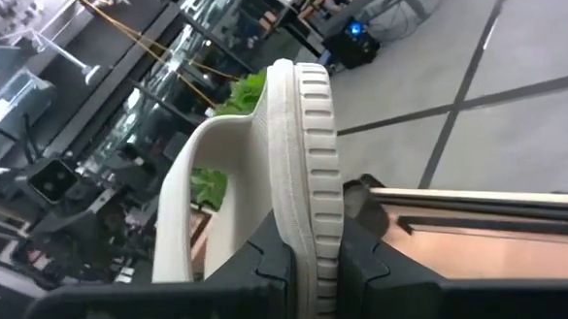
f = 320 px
**Which one is more in the foreground, point 25,17 or point 98,18?**
The nearer one is point 25,17.

**Work out how far point 469,158 is from the camera's viewpoint. Roughly is fine.**
I'd say 6 feet.

**how far is point 98,18 from point 469,158 in real life
Roughly is fine.**
Around 16 feet.

**which of point 430,94 and point 366,272 does the camera see from farther away**
Point 430,94 is more distant.

**Which is further off, point 410,115 or point 234,46?**
Point 234,46, by depth.

